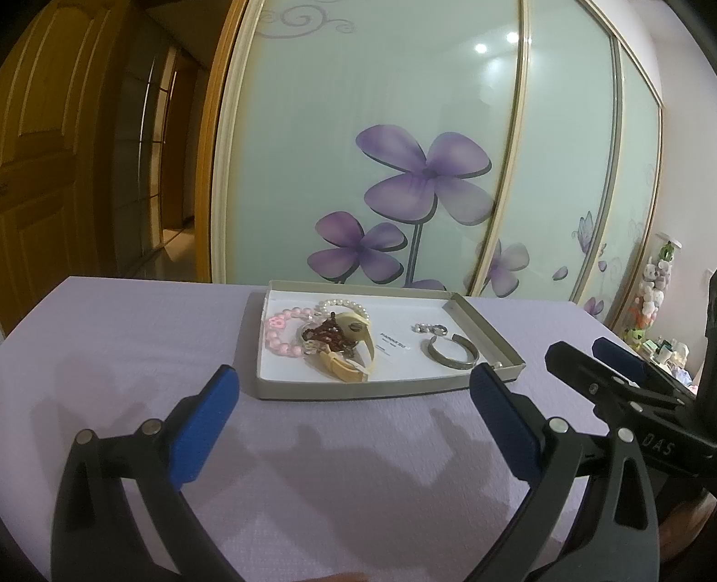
[request] From the camera's point of view, which is nearer: pixel (329, 269) or pixel (230, 389)?
[reply] pixel (230, 389)
[request] Who's farther from the camera here, pixel (440, 311) or pixel (296, 249)?
[reply] pixel (296, 249)
[request] I'm checking: pixel (273, 361) further than 7.9 inches from the camera? Return a boolean.
[reply] true
[request] Give the depth of pixel (537, 265) relative to the camera. Report lengths in inches. A rough figure will do.
[reply] 40 inches
[request] Say the depth of pixel (530, 96). Report lengths in inches. A rough figure will do.
[reply] 26 inches
